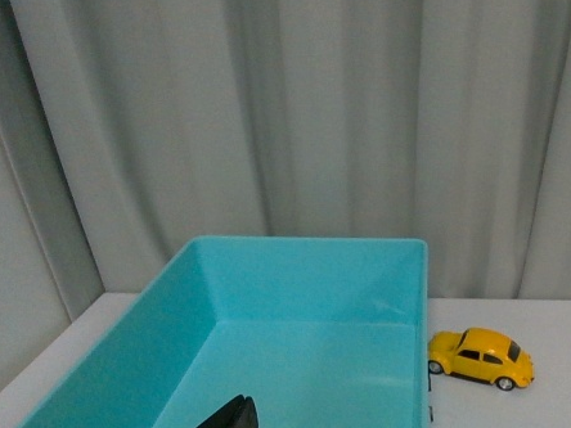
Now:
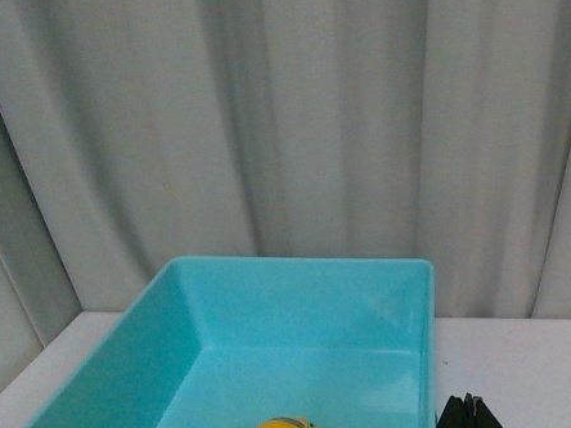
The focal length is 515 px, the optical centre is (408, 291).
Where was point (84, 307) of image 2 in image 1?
[106, 288]
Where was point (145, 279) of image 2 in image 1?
[165, 260]
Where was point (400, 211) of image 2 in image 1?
[398, 197]
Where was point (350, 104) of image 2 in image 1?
[354, 100]
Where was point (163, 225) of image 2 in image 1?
[183, 210]
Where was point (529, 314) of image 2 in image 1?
[515, 295]
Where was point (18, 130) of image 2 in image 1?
[57, 122]
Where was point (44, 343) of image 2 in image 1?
[72, 318]
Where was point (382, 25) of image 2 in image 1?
[383, 30]
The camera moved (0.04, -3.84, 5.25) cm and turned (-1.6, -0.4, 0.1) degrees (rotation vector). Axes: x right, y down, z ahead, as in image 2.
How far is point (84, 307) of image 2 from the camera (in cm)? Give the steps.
Same point in image 1: (106, 288)
Lens distortion: small
Corrected for the turn = (106, 288) rotated by (1.6, 0.4, -0.1) degrees = (111, 274)
Parallax in y = 274 - 307 = -33 px
Pixels from centre = 274 - 291 = -17 px
Depth = (focal length × move down - pixels from centre × move ahead) / parallax = (515 × (-3.84) - (-17) × 5.25) / (-33) = (-1977.6 - (-89.25)) / (-33) = -1888.35 / (-33) = 57.2 cm
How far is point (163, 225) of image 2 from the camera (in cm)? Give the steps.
Same point in image 1: (183, 210)
Lens distortion: small
Corrected for the turn = (183, 210) rotated by (1.6, 0.4, -0.1) degrees = (186, 196)
Parallax in y = 196 - 225 = -29 px
Pixels from centre = 196 - 291 = -95 px
Depth = (focal length × move down - pixels from centre × move ahead) / parallax = (515 × (-3.84) - (-95) × 5.25) / (-29) = (-1977.6 - (-498.75)) / (-29) = -1478.85 / (-29) = 51.0 cm
